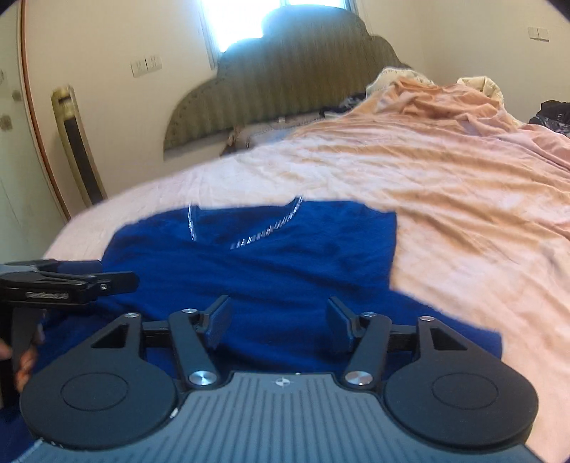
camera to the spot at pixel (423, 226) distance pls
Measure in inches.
About 10.8 in.
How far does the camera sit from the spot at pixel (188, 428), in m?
About 0.039 m.
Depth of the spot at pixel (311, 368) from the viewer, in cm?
About 15.4 cm.
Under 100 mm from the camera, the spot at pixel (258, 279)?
No.
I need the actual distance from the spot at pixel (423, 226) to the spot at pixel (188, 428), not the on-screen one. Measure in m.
About 0.300 m.
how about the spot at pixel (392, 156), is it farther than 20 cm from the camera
Yes.
